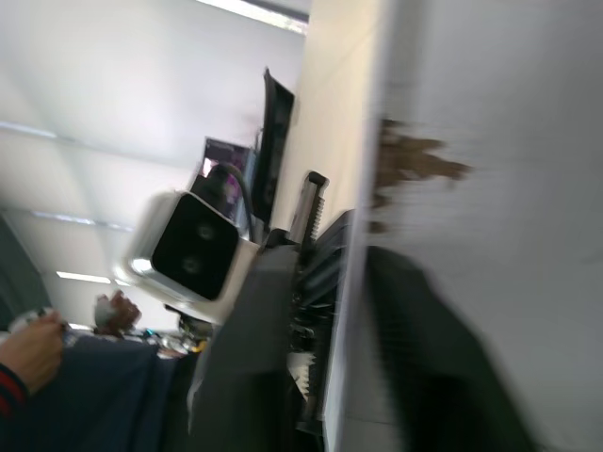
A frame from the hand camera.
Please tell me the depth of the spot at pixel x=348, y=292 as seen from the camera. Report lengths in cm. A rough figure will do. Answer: It's 9 cm away.
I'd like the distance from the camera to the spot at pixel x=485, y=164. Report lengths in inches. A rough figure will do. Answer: That's 4 in.
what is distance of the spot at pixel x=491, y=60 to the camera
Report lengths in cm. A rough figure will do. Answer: 11 cm, roughly.
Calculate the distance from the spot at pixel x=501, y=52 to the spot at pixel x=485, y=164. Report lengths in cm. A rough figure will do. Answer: About 4 cm.
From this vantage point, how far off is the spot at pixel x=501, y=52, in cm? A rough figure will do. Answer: It's 11 cm away.
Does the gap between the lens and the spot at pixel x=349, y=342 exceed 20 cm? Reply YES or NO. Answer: NO.
